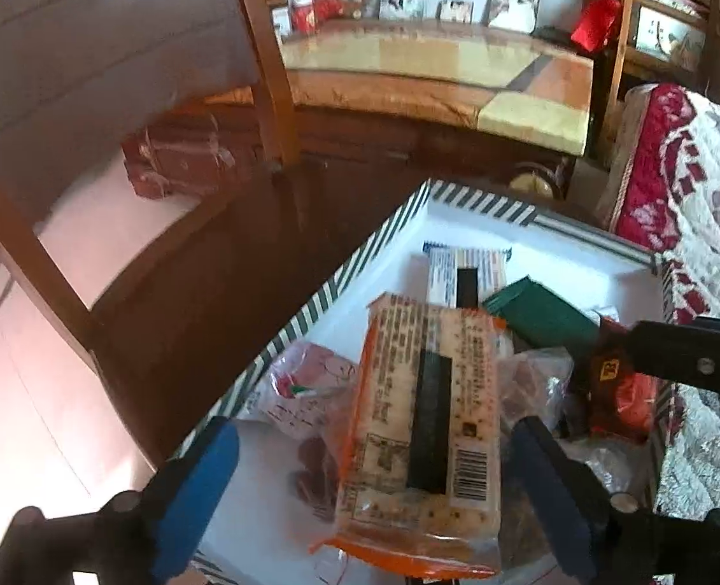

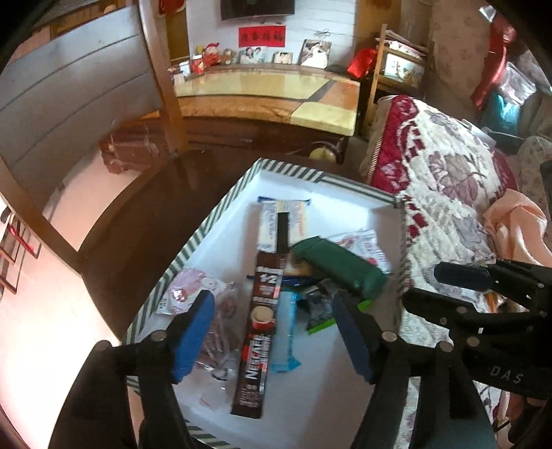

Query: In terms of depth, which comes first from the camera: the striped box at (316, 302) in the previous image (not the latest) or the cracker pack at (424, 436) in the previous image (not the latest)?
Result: cracker pack
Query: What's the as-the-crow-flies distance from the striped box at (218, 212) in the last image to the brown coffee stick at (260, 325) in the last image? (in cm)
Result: 14.3
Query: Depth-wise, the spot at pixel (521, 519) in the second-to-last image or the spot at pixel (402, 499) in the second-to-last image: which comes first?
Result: spot at pixel (402, 499) in the second-to-last image
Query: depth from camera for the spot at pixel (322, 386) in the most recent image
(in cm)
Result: 15.4
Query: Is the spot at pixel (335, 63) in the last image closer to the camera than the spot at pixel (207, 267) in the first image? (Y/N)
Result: N
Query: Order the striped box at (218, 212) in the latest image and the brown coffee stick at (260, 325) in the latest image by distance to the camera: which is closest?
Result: brown coffee stick
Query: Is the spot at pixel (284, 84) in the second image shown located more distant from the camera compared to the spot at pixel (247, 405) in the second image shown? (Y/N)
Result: Y
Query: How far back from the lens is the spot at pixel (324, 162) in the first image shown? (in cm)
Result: 45.7
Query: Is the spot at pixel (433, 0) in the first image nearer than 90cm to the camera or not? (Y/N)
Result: N
